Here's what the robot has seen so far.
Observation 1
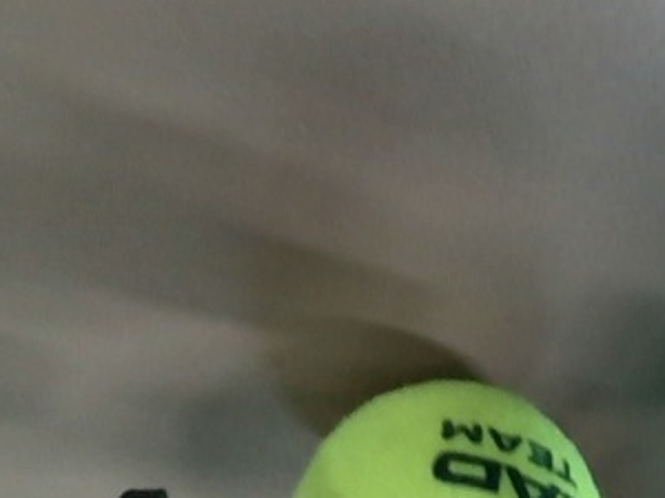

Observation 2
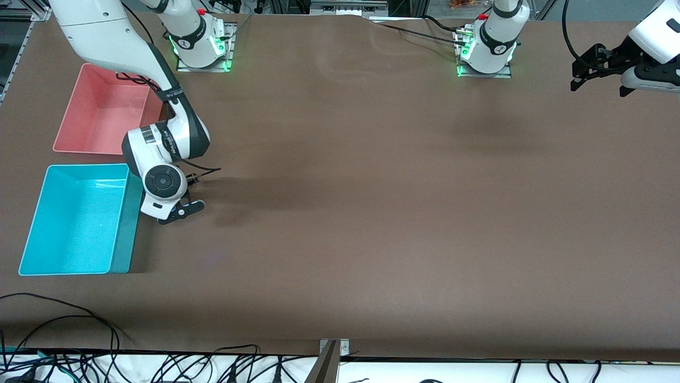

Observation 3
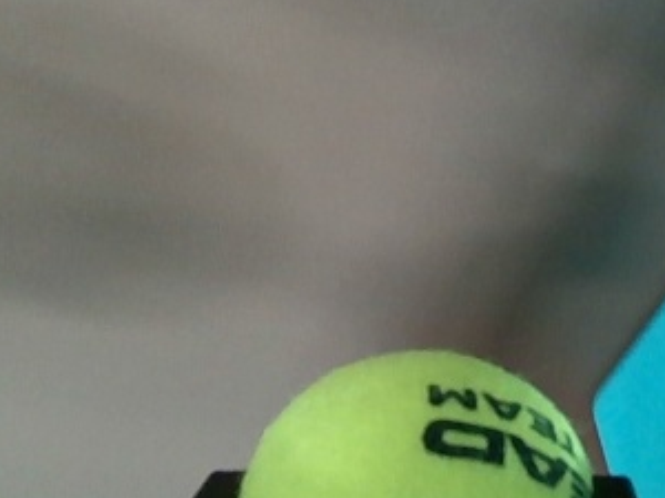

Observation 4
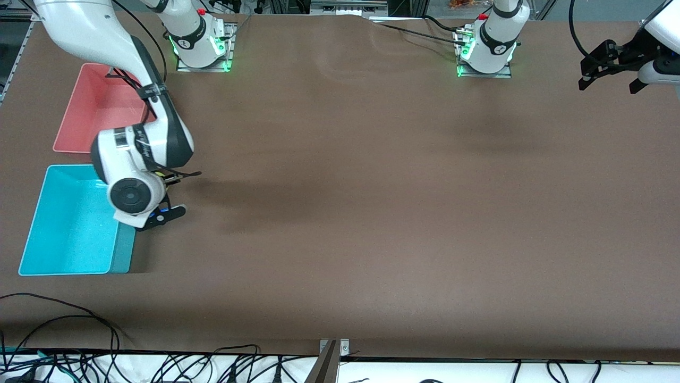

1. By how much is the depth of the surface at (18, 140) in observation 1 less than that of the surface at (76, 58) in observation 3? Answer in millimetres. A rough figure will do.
53 mm
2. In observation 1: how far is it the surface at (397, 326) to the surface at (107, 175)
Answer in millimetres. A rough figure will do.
58 mm
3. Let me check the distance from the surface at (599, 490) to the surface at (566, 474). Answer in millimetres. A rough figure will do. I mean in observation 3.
9 mm
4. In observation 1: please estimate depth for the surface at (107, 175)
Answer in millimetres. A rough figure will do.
136 mm
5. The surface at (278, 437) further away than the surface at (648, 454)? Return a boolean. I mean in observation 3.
false
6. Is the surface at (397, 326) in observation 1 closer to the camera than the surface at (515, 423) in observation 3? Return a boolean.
false
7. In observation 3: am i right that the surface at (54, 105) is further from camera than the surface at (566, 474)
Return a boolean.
true
